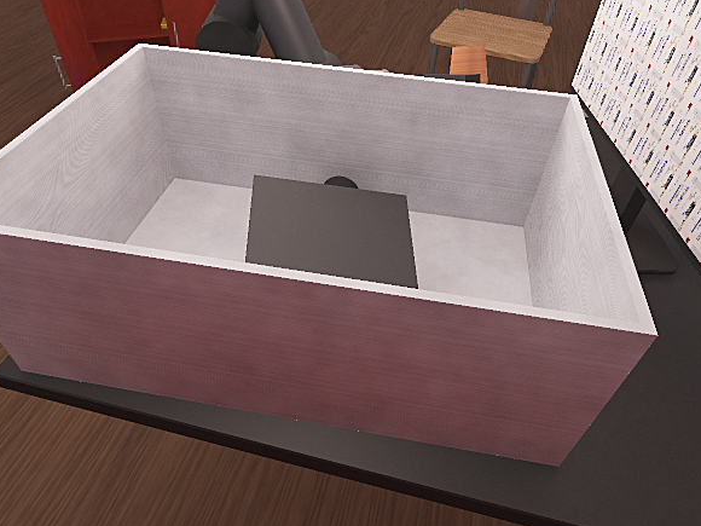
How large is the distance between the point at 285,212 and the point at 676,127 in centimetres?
49.9

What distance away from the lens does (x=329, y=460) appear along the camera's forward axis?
0.510m

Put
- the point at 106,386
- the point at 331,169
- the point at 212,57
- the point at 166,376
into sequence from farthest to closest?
the point at 331,169 > the point at 212,57 > the point at 106,386 > the point at 166,376

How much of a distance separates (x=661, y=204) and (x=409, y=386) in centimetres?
43.9

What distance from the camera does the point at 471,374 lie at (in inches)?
16.99

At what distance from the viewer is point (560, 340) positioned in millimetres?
383

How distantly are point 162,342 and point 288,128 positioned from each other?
0.391 m

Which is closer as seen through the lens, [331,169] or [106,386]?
[106,386]

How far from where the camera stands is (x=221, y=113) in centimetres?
74.8

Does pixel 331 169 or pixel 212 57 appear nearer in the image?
pixel 212 57

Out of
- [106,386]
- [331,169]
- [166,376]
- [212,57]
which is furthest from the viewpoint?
[331,169]

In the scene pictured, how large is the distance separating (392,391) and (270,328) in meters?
0.132

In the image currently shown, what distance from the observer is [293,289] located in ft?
1.302

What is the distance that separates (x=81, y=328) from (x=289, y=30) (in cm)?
50.0

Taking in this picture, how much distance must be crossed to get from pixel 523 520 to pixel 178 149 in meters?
0.701

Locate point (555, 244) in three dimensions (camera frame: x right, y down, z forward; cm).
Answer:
(25.2, -2.2, 61.0)

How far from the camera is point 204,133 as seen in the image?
77.8 centimetres

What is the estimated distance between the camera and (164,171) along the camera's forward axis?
81.2 cm

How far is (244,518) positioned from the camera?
110.4 centimetres

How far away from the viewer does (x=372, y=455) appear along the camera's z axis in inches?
20.29

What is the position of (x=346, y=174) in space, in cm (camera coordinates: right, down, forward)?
(-0.7, -13.8, 78.3)

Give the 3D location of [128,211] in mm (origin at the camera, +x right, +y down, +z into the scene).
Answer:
(-319, -75, 725)

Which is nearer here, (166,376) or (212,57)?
(166,376)
